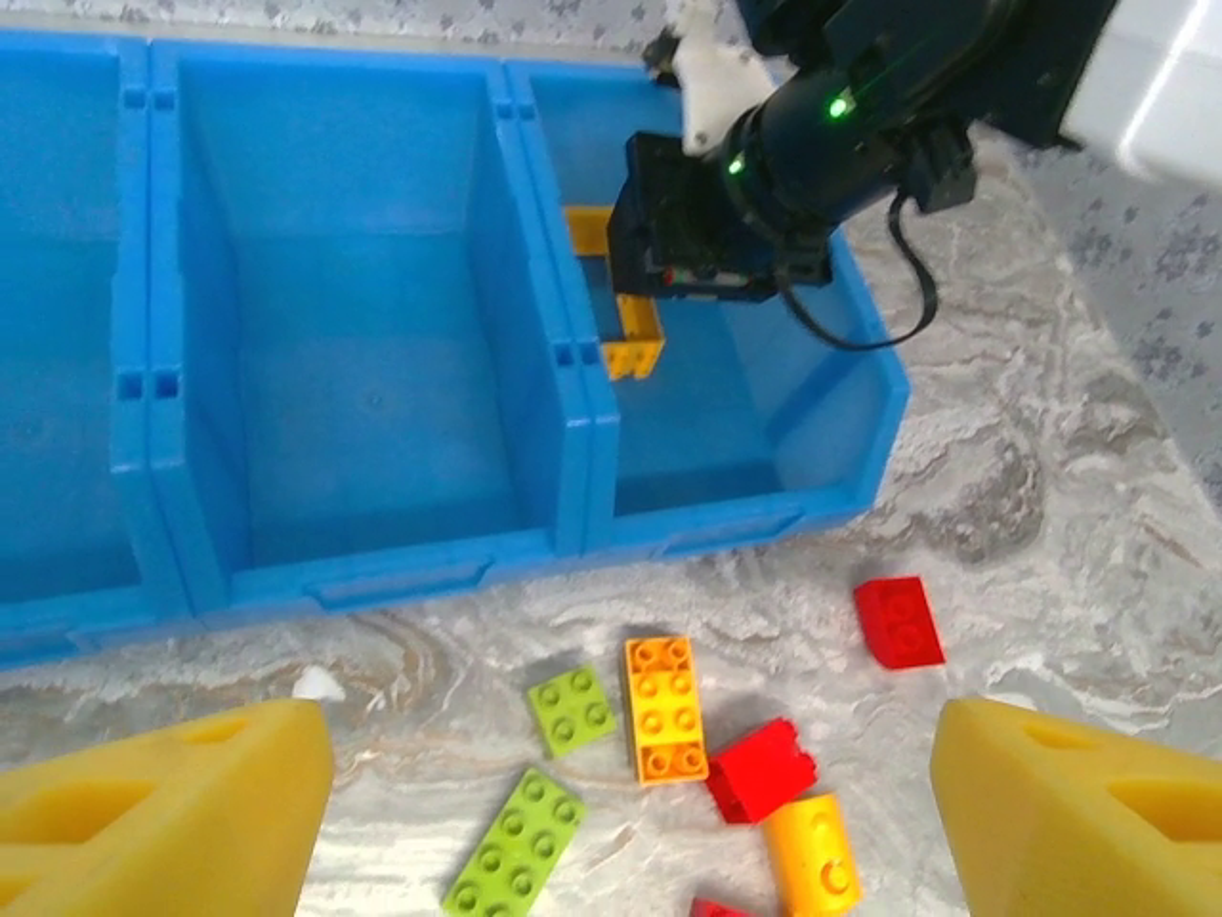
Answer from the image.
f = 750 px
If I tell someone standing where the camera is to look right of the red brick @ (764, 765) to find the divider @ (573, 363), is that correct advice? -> no
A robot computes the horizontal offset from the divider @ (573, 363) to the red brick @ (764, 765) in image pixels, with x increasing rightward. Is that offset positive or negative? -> positive
